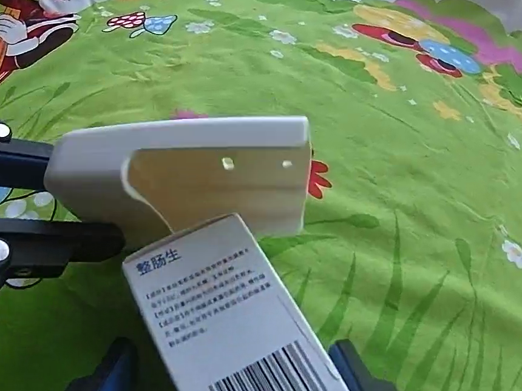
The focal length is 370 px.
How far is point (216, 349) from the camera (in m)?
0.10
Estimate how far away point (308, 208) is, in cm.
16.4
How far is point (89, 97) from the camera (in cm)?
20.5
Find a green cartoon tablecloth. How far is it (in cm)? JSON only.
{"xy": [440, 245], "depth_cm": 15.5}
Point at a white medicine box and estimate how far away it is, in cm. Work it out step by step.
Pixel: (234, 348)
Edges: (169, 374), (296, 305)
Span in pixels = √((296 - 169)² + (374 - 305)²) = 145 px
Real span ≈ 3.9 cm
Distance from the camera = focal length · real span / span in pixels = 370 · 3.9 / 145 = 10.0 cm
